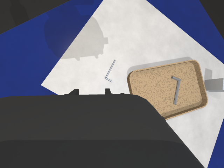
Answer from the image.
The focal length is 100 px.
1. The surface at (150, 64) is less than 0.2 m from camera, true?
No
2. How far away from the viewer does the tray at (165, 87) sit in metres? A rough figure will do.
0.28 m
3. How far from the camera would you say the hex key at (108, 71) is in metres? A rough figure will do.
0.25 m
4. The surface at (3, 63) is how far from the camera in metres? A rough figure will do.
0.21 m
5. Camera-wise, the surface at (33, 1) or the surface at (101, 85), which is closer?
The surface at (101, 85)
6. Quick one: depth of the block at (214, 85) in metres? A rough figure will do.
0.29 m
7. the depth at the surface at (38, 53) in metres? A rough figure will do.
0.22 m
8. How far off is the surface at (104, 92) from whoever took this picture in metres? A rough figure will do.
0.25 m
